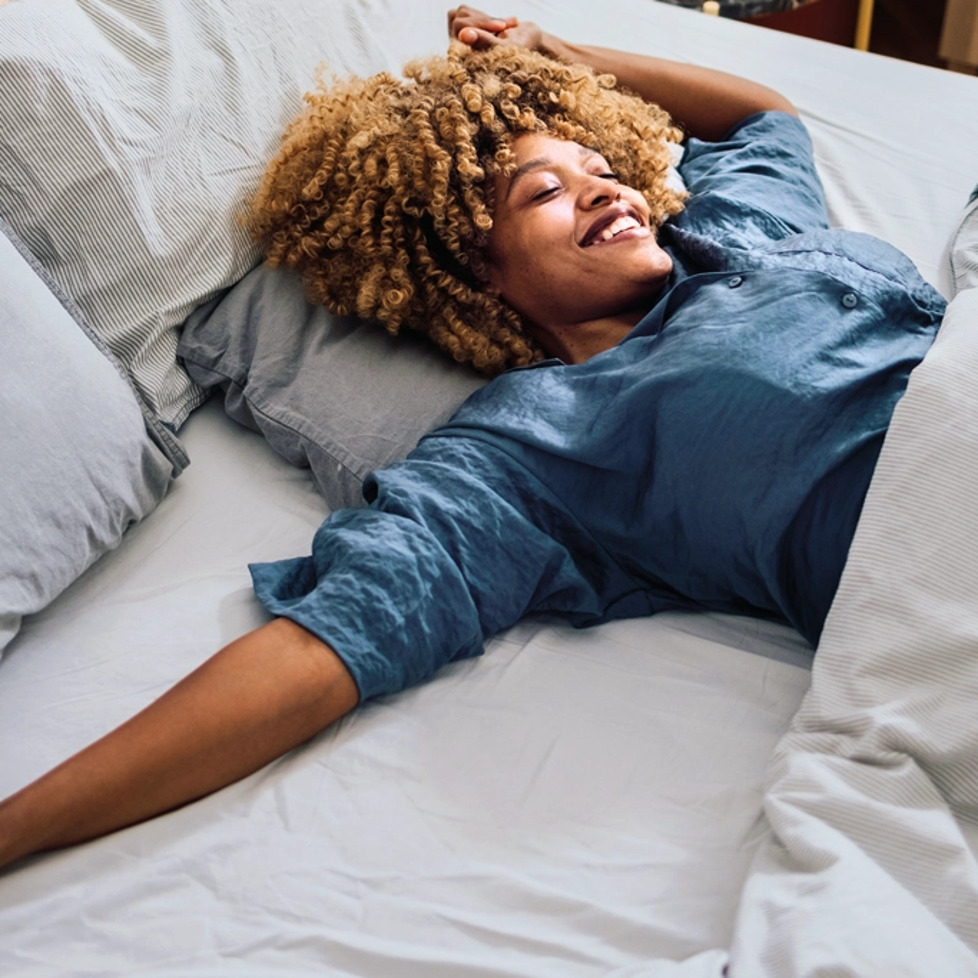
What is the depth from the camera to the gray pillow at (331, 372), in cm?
131.7
